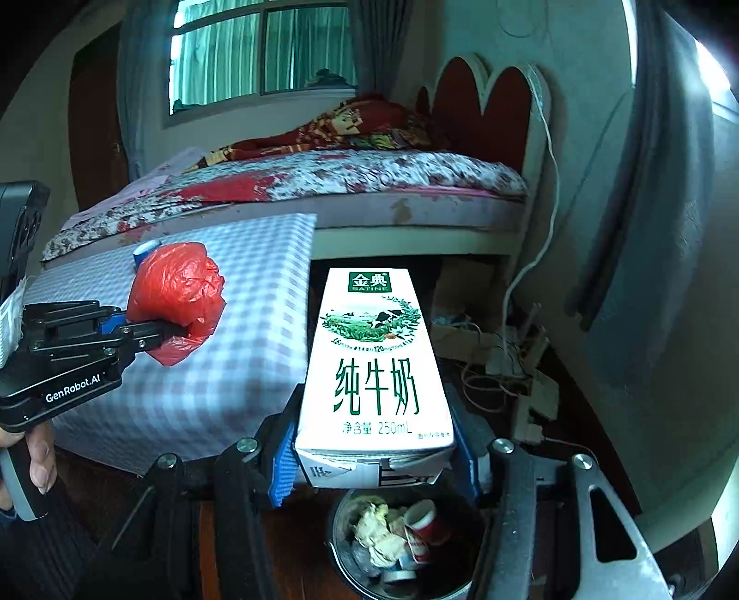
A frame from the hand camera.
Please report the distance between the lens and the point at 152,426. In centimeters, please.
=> approximately 22.9 centimeters
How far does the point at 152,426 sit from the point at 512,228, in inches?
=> approximately 40.5 inches
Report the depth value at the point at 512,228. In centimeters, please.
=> approximately 83.6 centimeters
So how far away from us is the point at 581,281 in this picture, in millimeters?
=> approximately 484 millimeters
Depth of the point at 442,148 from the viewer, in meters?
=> approximately 1.235 meters
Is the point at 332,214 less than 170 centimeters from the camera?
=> yep
